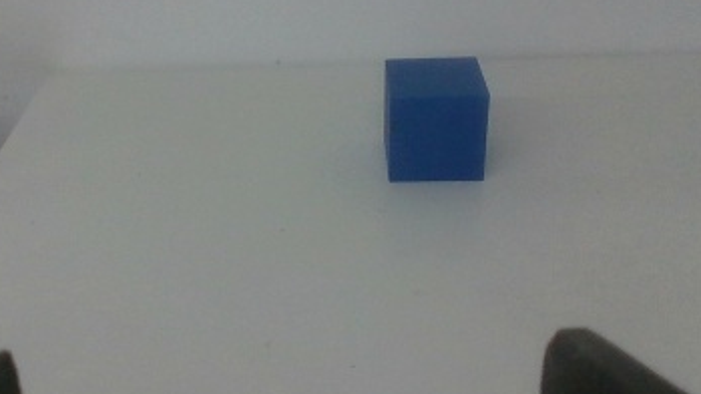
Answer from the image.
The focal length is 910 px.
Operator: I need to know: is the spot at pixel (274, 67) nearer the camera than the spot at pixel (509, 344) is?
Robot: no
Operator: What depth would a depth sensor at the camera report for the spot at pixel (193, 350)?
Robot: 37.3 centimeters
Operator: I'd like the distance from the camera to the spot at pixel (340, 280).
Robot: 41.5 centimeters
